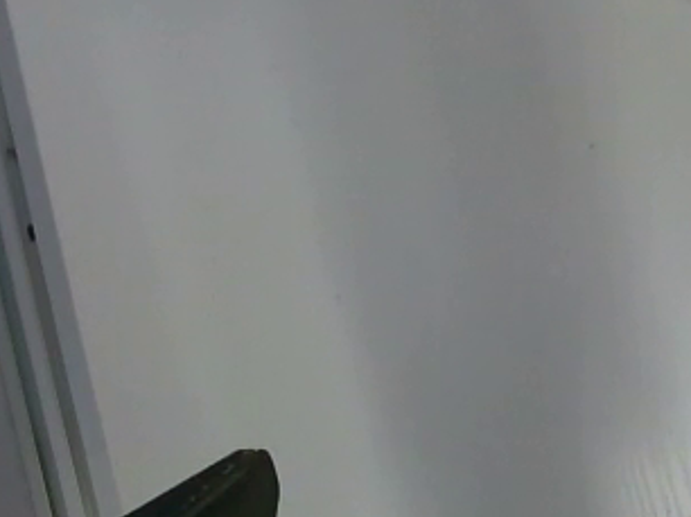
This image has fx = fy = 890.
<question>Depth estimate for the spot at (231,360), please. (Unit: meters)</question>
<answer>0.444</answer>
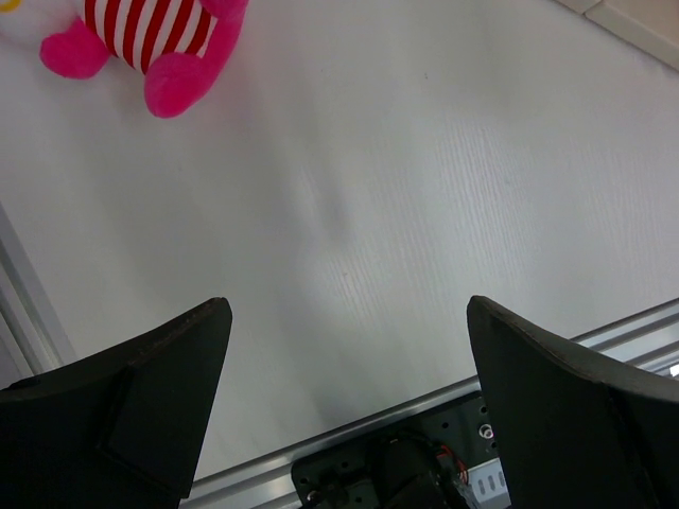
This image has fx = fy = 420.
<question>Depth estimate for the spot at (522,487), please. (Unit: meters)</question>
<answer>0.102</answer>
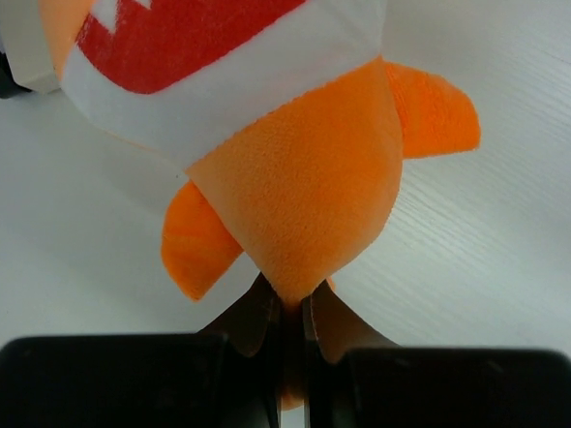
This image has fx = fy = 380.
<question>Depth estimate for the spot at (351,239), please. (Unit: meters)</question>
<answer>0.111</answer>
